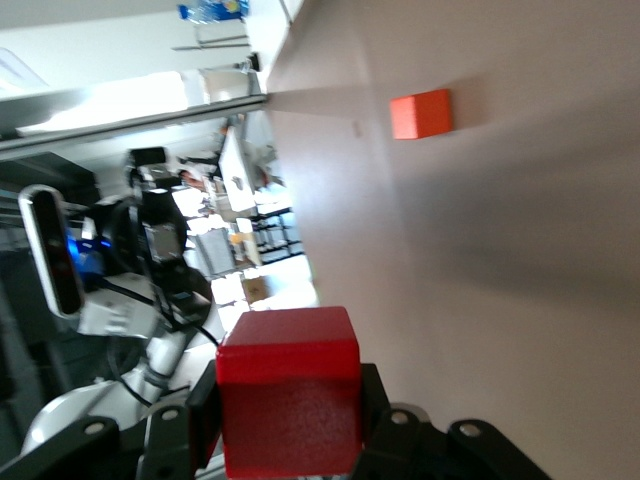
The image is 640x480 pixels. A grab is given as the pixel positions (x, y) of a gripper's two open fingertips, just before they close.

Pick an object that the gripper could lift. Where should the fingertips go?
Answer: [[414, 142], [436, 83]]

